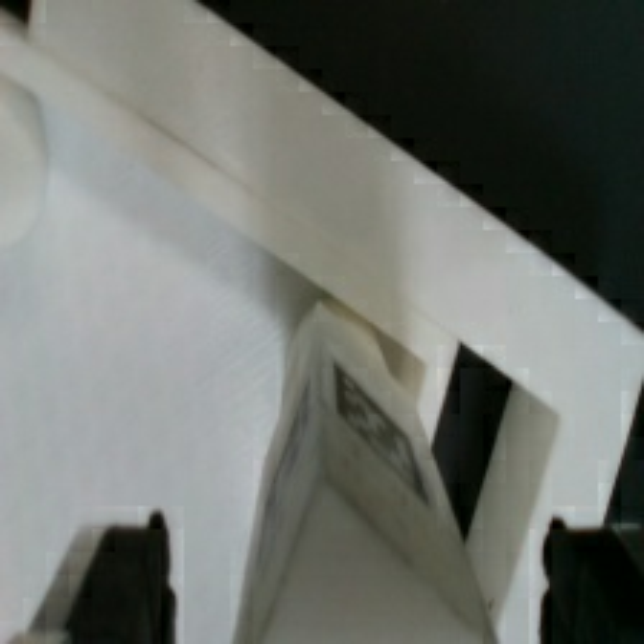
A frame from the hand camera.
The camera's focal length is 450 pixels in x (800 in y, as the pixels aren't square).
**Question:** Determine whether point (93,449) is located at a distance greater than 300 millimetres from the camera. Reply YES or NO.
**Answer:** NO.

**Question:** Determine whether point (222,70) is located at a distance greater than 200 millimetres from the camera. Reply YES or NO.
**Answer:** NO.

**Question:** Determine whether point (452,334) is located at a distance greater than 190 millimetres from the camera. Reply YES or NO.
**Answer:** NO.

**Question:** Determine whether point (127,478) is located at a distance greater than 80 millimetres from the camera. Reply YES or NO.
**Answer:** YES.

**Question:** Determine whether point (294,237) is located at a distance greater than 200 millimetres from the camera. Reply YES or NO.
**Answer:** NO.

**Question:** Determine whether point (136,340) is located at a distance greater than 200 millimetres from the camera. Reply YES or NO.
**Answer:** NO.

